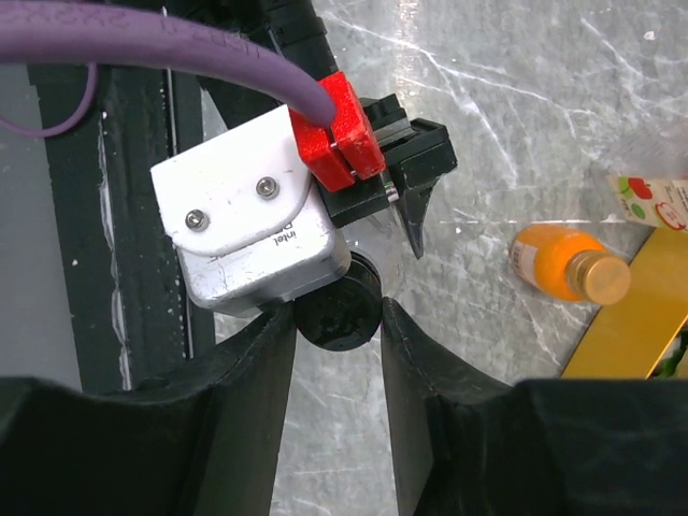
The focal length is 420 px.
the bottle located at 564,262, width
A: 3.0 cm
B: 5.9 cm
B

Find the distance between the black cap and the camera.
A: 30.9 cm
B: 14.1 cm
B

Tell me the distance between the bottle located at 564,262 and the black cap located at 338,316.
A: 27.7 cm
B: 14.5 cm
A

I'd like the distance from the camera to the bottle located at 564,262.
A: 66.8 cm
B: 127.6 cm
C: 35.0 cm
C

